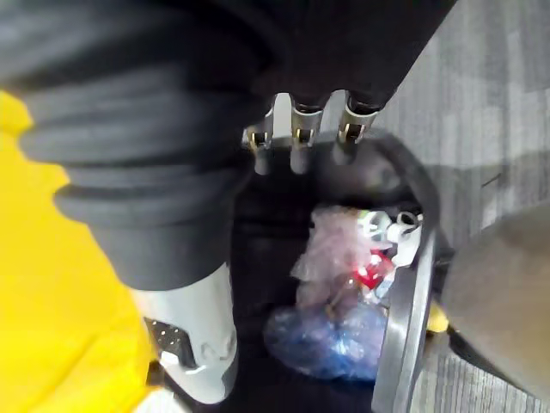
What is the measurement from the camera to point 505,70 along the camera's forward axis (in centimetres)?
48.8

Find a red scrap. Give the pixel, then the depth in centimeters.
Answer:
(372,270), 43.7 centimeters

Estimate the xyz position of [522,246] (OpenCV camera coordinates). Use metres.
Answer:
(0.165, 0.021, 0.165)

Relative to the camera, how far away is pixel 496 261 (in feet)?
0.60

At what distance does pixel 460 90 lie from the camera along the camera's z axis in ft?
1.74

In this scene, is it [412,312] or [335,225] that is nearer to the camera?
[412,312]

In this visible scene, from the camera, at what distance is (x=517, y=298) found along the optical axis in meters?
0.12

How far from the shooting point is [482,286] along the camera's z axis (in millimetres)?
191

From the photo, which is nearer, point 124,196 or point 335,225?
point 124,196

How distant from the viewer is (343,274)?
45.7 centimetres

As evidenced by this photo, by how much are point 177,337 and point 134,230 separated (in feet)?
0.09

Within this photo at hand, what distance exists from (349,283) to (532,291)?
360 millimetres

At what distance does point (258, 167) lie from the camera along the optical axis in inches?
6.16

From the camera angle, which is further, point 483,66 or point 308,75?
point 483,66

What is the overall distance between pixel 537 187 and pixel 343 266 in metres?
0.36

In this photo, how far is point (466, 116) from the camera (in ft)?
1.70

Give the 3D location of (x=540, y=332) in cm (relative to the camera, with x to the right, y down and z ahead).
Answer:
(10.8, 4.7, 9.9)

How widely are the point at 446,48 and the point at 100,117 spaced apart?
0.74 meters
